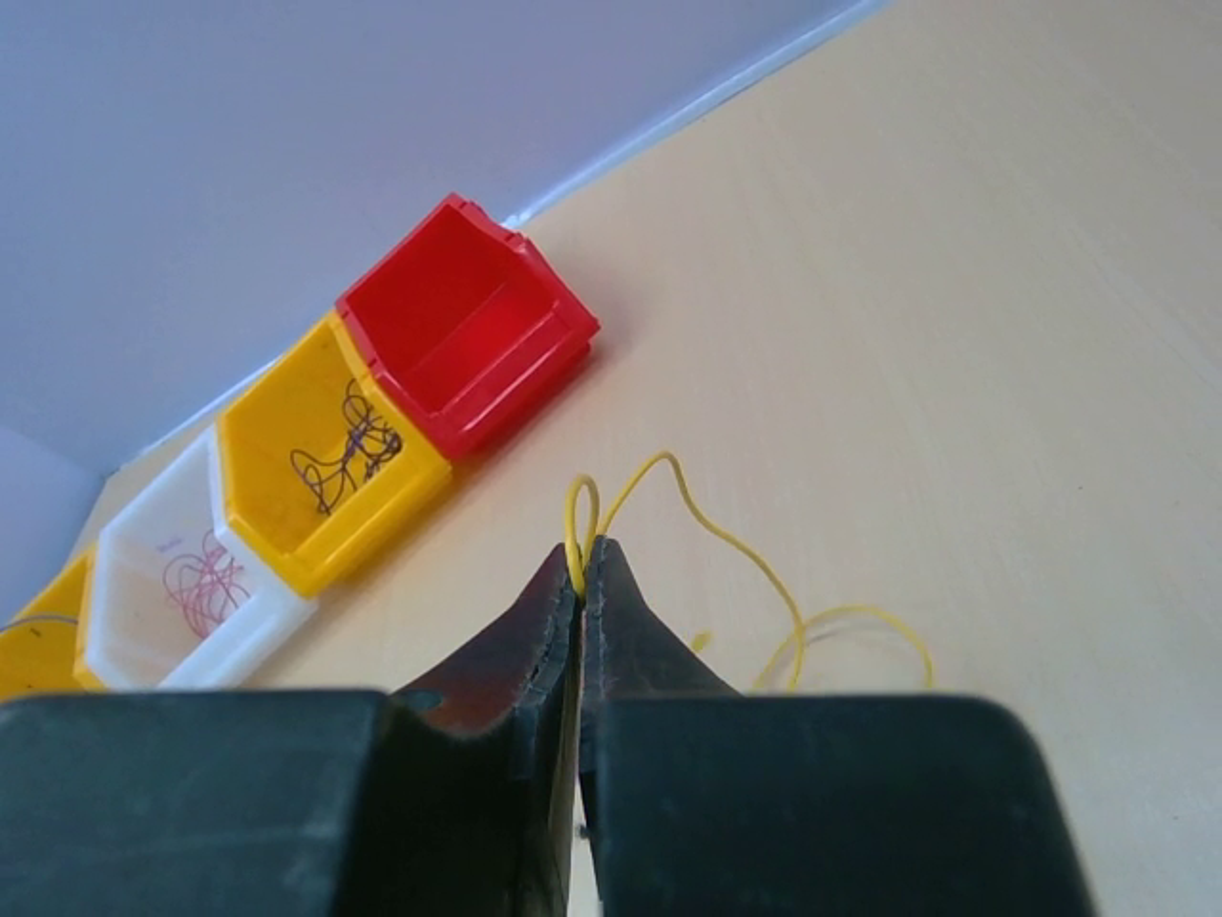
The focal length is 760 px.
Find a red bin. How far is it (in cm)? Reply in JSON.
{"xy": [468, 329], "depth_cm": 57.5}
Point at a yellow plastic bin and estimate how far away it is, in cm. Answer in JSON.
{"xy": [329, 469], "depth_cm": 56.5}
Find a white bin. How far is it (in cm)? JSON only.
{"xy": [188, 610], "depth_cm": 54.0}
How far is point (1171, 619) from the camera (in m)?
0.23
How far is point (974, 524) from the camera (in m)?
0.28
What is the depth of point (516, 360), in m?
0.45
